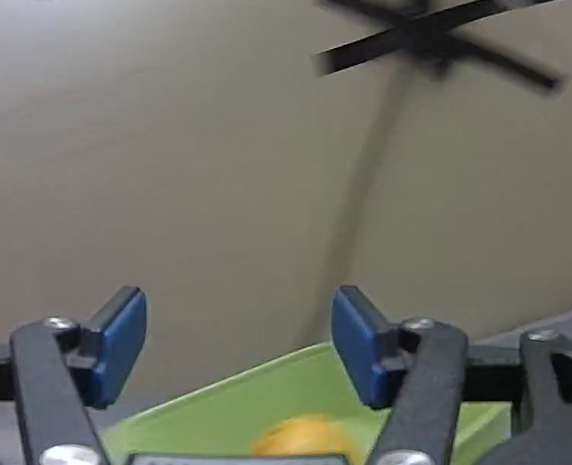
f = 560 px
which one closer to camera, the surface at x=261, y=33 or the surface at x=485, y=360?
The surface at x=485, y=360.
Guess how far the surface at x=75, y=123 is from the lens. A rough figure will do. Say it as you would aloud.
Eighteen inches.
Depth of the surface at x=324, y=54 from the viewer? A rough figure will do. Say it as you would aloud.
Seventeen inches.
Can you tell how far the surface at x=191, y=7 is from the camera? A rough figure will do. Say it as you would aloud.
Seventeen inches.
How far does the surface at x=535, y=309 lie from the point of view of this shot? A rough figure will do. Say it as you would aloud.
Seventeen inches.
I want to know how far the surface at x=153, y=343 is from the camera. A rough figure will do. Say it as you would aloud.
Nineteen inches.
